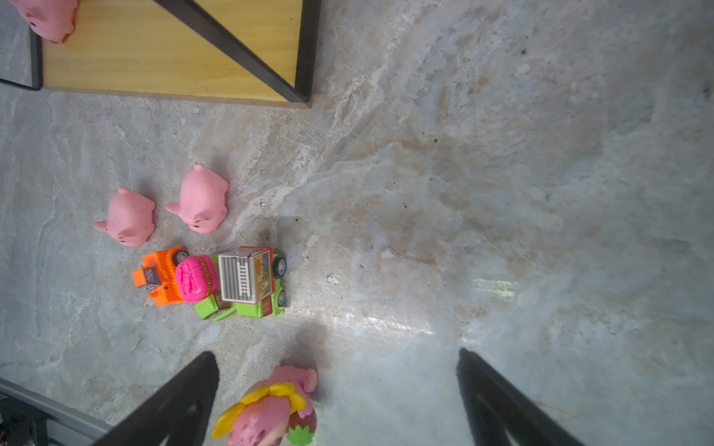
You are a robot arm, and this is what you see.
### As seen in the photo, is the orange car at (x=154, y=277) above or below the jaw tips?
In the photo, the orange car at (x=154, y=277) is above the jaw tips.

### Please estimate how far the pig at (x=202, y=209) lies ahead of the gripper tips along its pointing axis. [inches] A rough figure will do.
4 inches or so.

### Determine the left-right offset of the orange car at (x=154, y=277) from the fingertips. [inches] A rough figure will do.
For the orange car at (x=154, y=277): 6 inches to the left.

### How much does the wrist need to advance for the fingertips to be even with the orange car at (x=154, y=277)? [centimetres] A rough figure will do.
I'd say 10 centimetres.

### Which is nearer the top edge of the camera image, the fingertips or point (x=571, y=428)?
The fingertips are closer to the top edge than point (x=571, y=428).

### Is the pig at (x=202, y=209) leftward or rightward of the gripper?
That's left.

